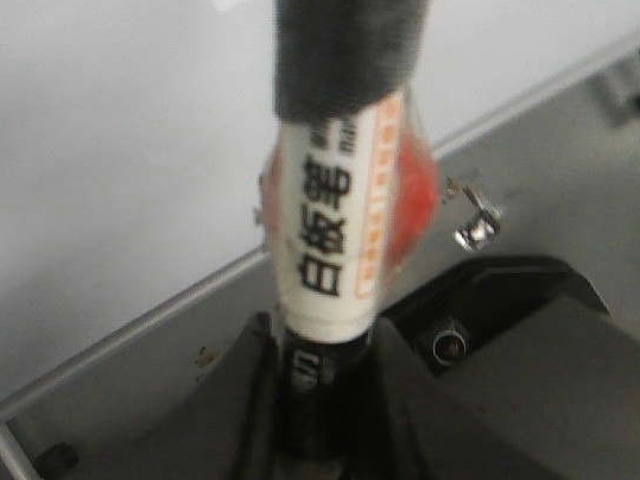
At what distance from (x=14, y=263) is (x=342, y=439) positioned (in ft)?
0.709

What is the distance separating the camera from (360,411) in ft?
0.335

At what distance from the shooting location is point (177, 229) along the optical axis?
0.304m

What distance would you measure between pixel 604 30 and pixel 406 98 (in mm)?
342

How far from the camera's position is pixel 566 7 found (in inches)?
12.46

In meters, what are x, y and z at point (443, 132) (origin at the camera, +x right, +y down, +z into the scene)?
(0.076, -0.066, 0.356)

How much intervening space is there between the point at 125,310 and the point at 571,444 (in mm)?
502

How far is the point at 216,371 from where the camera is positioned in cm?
9.4

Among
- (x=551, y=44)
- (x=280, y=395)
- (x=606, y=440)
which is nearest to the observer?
(x=280, y=395)

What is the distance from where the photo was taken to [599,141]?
1.102 meters

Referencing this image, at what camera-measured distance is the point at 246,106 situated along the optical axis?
262 mm

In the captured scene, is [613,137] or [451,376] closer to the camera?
[451,376]

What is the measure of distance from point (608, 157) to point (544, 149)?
0.126 metres

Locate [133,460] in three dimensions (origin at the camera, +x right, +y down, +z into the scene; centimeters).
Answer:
(-2.1, 2.4, 6.6)

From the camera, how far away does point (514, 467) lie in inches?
2.65

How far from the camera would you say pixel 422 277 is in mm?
1062

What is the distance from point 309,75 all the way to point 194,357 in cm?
99.9

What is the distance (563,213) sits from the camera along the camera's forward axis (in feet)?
3.581

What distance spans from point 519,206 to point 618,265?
0.718ft

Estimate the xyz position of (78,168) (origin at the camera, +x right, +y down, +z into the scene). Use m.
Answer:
(-0.100, -0.030, 0.242)

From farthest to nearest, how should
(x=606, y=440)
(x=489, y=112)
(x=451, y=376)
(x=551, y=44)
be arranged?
(x=451, y=376)
(x=606, y=440)
(x=489, y=112)
(x=551, y=44)

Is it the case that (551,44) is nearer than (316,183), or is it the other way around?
(316,183)

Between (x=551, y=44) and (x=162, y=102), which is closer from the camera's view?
(x=162, y=102)
